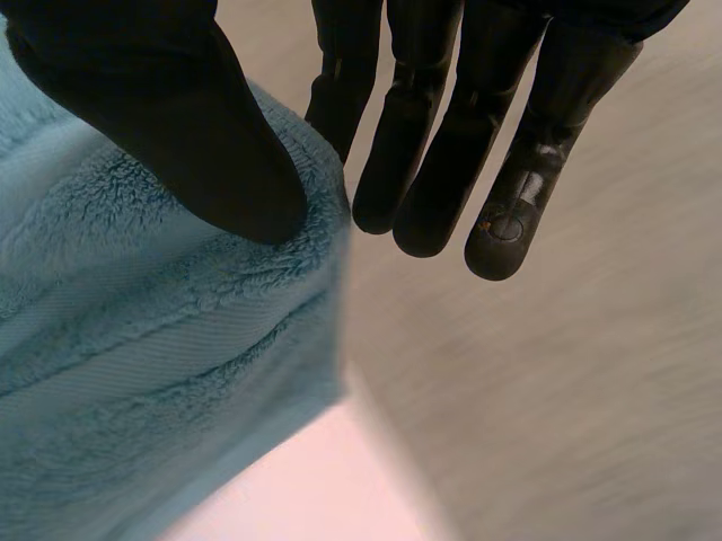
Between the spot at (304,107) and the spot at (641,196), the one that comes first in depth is the spot at (641,196).
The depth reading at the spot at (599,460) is 54 centimetres.
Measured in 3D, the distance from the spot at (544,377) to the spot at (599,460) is 12 centimetres.
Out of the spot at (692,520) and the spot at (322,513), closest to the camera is the spot at (322,513).
